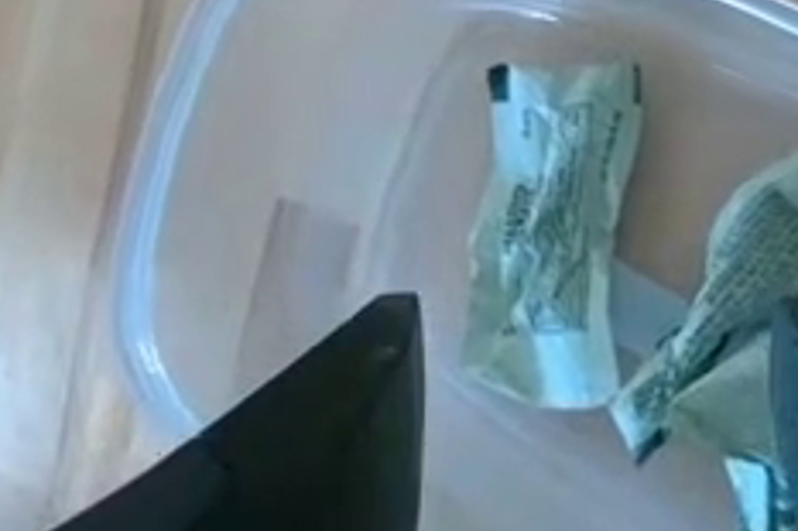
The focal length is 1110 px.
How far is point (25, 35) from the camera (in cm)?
26.5
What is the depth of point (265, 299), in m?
0.221
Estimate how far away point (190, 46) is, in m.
0.235
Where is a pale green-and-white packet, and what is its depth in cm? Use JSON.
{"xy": [539, 357], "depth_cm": 18.1}
